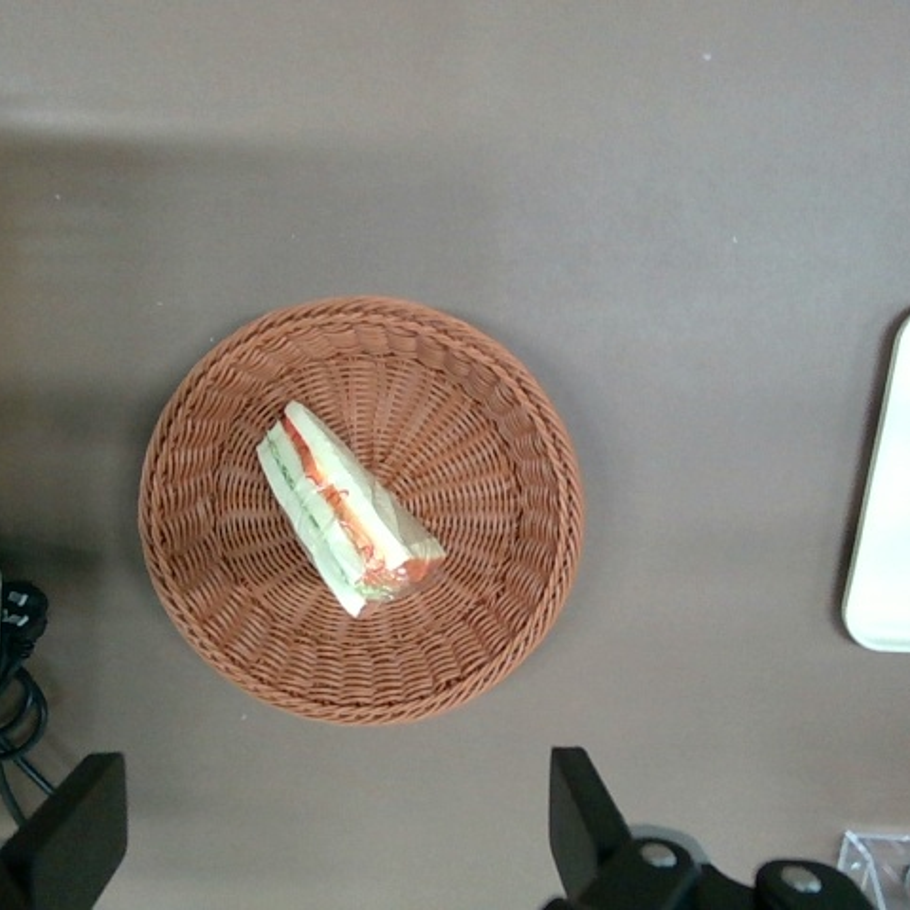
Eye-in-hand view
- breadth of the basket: 0.293 m
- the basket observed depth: 0.516 m
